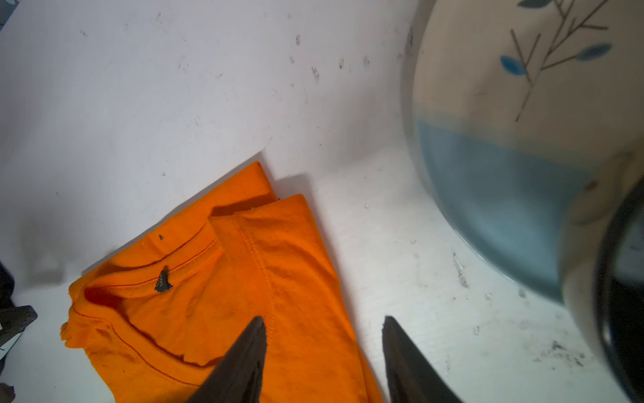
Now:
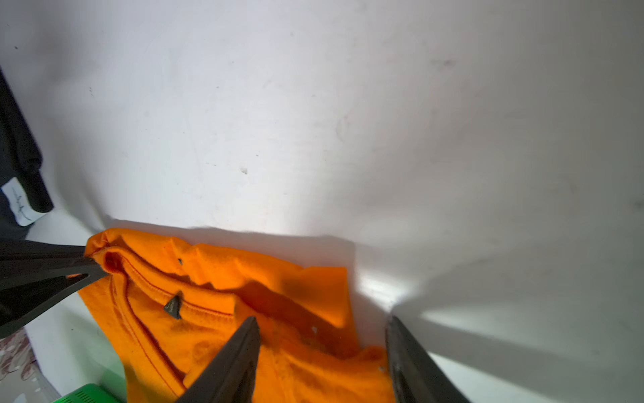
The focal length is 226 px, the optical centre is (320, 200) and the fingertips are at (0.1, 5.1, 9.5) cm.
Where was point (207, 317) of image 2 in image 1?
[190, 265]
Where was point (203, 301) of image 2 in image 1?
[184, 256]
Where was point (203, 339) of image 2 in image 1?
[191, 289]
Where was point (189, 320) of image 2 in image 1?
[177, 281]
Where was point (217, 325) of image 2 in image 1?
[199, 265]
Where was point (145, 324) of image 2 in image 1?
[141, 329]
